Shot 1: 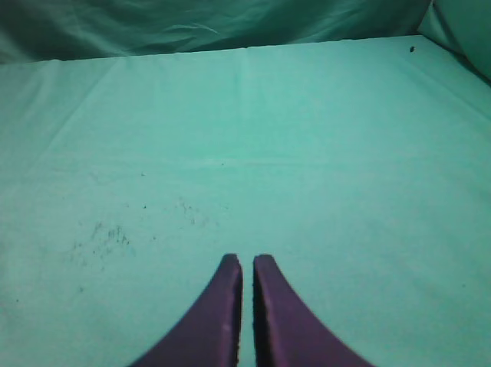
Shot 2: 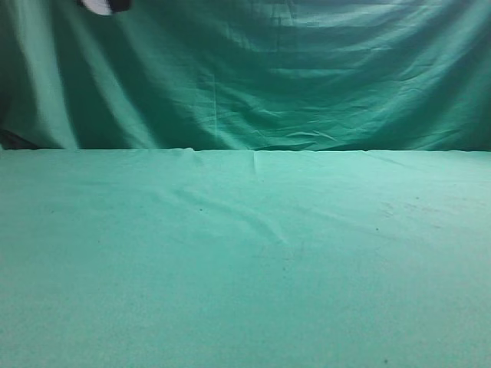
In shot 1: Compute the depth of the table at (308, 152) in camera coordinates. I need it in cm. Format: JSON {"estimate_cm": 40.6}
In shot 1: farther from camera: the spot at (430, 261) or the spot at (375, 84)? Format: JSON {"estimate": "spot at (375, 84)"}
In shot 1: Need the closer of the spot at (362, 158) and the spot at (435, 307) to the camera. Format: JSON {"estimate": "spot at (435, 307)"}
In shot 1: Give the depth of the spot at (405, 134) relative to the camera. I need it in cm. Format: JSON {"estimate_cm": 41.5}
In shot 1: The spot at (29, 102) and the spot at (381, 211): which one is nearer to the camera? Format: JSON {"estimate": "spot at (381, 211)"}
